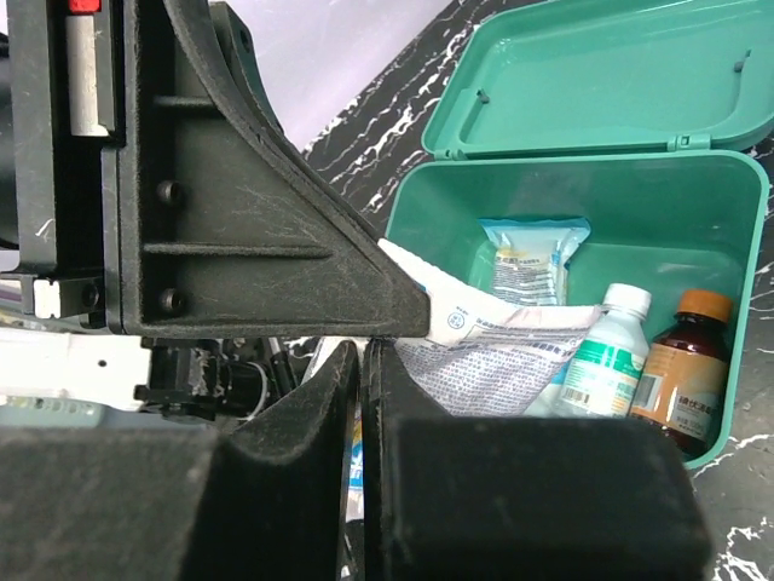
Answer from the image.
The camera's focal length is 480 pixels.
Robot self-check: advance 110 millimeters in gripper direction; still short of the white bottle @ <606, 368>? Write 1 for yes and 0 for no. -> 0
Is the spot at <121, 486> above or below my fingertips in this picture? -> below
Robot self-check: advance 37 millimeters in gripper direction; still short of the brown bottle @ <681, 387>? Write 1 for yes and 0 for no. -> 1
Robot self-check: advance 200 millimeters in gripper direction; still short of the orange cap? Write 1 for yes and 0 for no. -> 0
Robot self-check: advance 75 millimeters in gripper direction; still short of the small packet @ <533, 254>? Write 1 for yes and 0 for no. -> 1
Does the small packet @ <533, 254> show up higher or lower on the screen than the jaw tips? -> higher
